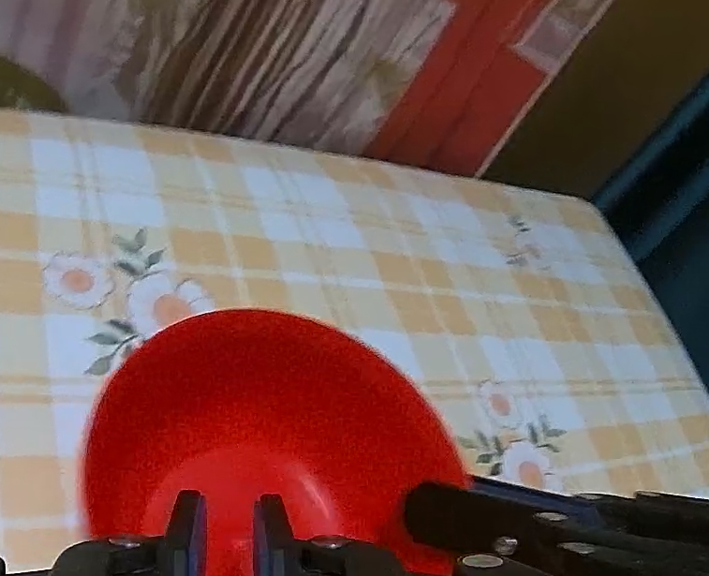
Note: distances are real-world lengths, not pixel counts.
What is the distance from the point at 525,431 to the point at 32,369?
232 millimetres

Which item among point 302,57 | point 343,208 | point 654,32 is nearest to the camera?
point 343,208

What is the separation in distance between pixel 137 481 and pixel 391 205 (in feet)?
0.825

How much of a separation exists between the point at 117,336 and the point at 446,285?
189 millimetres

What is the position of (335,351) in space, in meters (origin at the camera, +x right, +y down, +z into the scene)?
(-0.006, 0.020, 0.224)

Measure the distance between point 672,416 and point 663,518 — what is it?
0.268 m

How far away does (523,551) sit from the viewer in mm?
169

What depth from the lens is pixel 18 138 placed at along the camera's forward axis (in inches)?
11.35

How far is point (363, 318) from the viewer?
1.059ft

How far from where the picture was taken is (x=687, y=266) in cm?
56.3

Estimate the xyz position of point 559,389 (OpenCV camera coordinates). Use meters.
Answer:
(0.115, 0.053, 0.373)

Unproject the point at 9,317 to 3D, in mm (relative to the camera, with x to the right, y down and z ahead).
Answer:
(-121, 9, 226)

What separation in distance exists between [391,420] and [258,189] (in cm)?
16.3

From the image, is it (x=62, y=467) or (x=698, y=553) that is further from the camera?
(x=62, y=467)

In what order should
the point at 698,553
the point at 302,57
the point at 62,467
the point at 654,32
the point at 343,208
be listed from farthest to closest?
the point at 654,32 > the point at 302,57 > the point at 343,208 > the point at 62,467 > the point at 698,553

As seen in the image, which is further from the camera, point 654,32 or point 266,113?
point 654,32

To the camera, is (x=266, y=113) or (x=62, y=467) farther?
(x=266, y=113)

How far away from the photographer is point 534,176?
2.014ft

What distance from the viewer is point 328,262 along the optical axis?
1.100 feet

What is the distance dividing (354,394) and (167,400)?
0.063m

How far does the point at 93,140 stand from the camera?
0.316 metres

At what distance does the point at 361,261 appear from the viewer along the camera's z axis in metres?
0.351

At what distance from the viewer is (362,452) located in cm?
22.9
